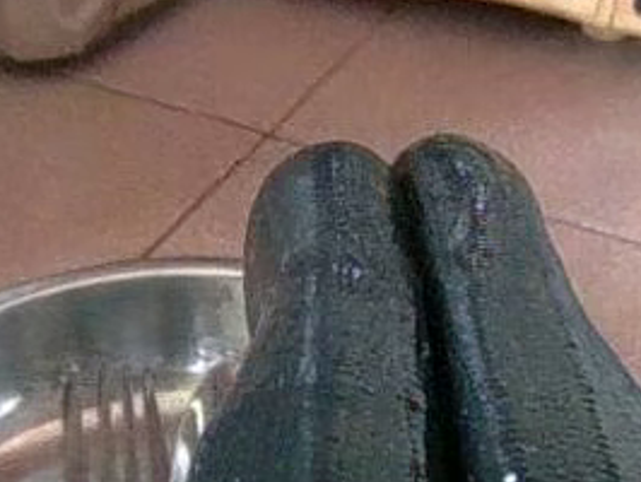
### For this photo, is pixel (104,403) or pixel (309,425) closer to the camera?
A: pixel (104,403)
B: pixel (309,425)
B

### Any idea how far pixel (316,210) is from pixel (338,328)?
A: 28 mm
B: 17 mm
B

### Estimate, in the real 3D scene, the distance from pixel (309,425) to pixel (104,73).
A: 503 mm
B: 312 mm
B

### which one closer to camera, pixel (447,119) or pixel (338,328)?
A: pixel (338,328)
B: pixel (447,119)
A

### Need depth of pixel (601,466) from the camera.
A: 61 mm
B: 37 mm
A

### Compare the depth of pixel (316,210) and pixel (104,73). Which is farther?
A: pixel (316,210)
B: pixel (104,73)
B

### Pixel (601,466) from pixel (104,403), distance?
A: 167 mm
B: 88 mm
A

